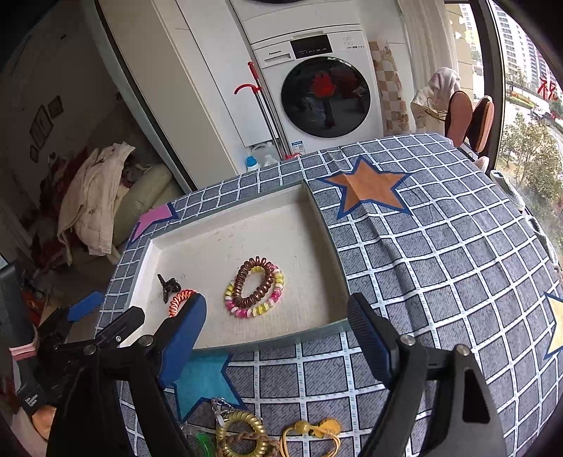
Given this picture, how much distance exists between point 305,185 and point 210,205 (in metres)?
0.204

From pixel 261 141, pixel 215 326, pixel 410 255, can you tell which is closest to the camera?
pixel 410 255

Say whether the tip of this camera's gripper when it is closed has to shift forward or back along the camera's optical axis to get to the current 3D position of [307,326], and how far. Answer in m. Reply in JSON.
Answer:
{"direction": "forward", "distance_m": 0.069}

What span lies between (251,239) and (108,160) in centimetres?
112.7

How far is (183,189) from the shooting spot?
46.58 inches

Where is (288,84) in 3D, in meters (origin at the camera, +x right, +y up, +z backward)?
(0.070, 0.822, -0.925)

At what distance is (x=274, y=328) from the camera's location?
207 mm

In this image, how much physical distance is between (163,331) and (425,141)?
0.500m

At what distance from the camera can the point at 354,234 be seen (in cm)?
25.3

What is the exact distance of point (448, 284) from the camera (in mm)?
167

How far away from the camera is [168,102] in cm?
76.2

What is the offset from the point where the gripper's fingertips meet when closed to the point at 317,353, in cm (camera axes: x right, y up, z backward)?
(3.8, -6.8, -4.8)

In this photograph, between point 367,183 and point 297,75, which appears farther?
point 297,75

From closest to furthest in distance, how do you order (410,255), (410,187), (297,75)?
1. (410,255)
2. (410,187)
3. (297,75)

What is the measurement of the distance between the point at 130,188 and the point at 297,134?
3.193ft

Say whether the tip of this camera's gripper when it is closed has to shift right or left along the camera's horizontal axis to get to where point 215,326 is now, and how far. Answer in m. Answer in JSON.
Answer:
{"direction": "left", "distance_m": 0.070}

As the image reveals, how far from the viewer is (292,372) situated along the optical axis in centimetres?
17.2

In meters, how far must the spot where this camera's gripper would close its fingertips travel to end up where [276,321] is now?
0.094

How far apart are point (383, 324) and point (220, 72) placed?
4.309ft

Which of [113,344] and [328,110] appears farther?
[328,110]

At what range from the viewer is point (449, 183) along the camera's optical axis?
24.8 cm

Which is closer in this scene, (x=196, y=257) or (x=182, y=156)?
(x=196, y=257)

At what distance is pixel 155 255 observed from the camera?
350 mm

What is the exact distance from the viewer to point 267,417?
0.485ft

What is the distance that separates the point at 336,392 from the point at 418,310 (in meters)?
0.106

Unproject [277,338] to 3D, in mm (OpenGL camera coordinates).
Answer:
(2, -80, -166)

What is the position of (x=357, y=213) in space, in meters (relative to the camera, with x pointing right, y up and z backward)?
(0.109, 0.036, -0.272)
